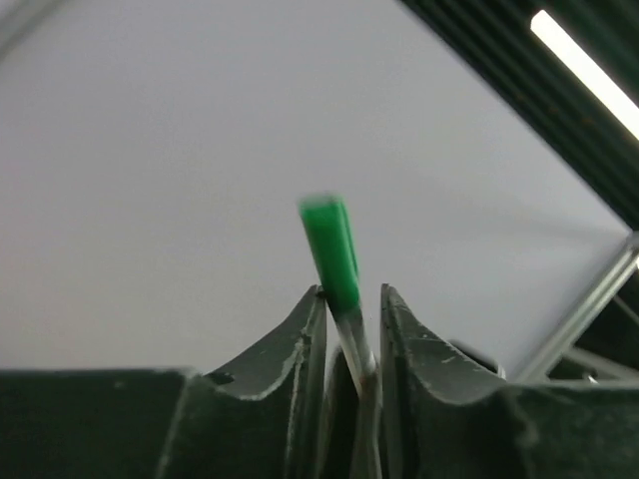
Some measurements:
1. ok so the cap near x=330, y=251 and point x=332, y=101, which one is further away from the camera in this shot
point x=332, y=101
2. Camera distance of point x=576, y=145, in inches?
99.9 in
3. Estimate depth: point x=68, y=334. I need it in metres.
0.718 m
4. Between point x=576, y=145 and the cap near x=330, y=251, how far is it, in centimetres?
295.6 cm
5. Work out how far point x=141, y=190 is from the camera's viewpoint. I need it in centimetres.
72.4 cm
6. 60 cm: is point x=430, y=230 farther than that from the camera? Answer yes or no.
yes
